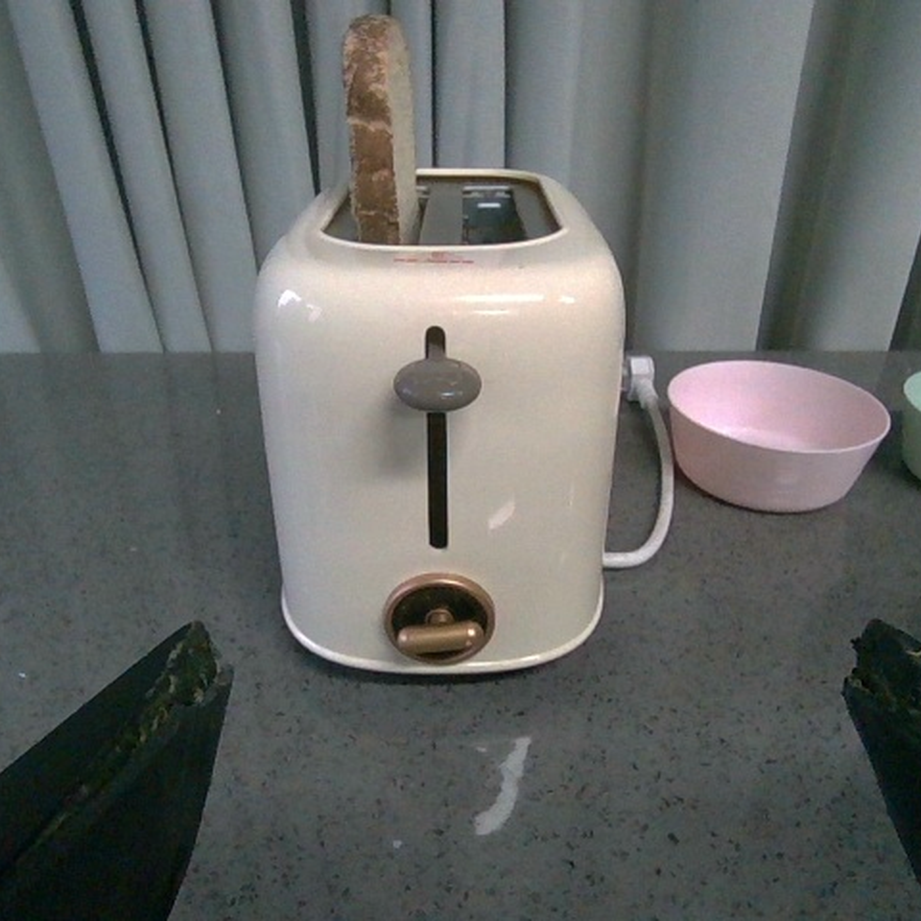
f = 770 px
narrower than 0.05 m, the pink bowl? Write 1 for yes and 0 for no.
0
